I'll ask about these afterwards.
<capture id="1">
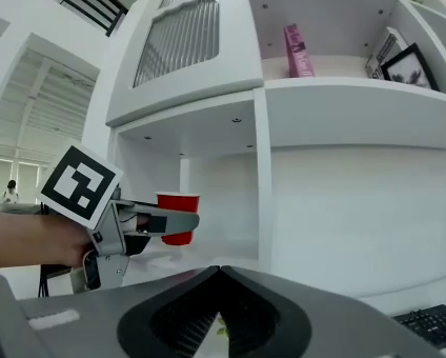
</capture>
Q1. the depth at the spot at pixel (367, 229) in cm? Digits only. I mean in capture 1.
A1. 32.5

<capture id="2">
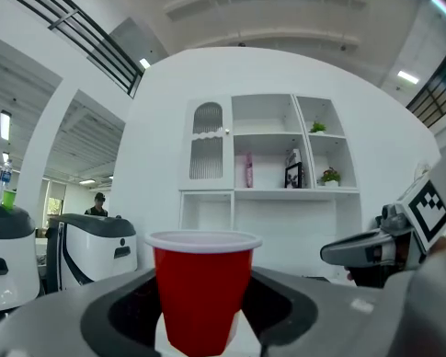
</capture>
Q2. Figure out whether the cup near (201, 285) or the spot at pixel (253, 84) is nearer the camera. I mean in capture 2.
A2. cup near (201, 285)

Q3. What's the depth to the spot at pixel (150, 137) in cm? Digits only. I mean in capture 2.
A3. 131.0

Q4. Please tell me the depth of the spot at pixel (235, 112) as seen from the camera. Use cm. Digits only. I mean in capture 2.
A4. 99.7

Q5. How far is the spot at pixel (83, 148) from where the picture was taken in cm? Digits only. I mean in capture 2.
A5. 211.5

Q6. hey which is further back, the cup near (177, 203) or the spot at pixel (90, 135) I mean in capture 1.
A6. spot at pixel (90, 135)

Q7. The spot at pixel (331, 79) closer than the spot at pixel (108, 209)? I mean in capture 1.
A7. No.

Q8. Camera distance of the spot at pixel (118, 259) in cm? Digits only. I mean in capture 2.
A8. 63.4

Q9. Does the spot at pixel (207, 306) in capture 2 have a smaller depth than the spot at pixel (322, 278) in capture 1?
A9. Yes.

